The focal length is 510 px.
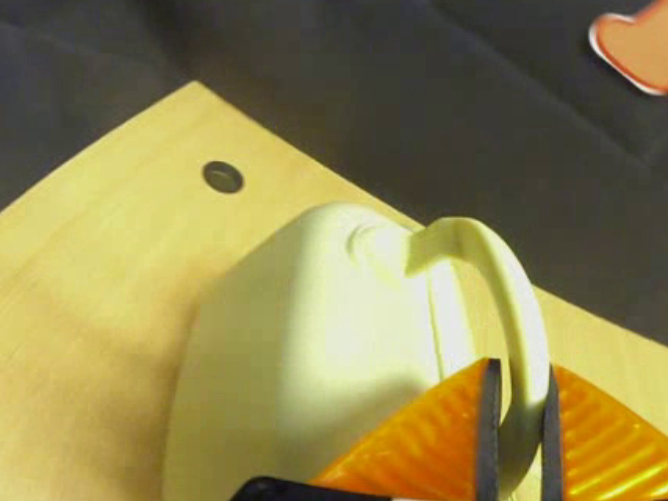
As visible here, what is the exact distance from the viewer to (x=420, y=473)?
0.297 feet

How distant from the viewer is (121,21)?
0.653 meters

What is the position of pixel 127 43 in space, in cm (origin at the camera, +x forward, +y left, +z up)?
(67.5, 34.9, 32.2)

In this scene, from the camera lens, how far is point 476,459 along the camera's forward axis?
0.092 m

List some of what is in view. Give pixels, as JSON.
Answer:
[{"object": "suitcase handle", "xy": [502, 290]}]

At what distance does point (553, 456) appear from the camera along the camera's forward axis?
3.47 inches

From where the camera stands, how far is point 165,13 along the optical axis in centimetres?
61.7

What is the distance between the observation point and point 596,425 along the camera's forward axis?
0.095 metres

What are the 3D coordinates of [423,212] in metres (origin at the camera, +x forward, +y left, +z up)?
(0.646, -0.116, 0.057)

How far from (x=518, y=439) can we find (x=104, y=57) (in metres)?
0.831

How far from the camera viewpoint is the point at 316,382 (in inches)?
6.61

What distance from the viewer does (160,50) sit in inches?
26.21
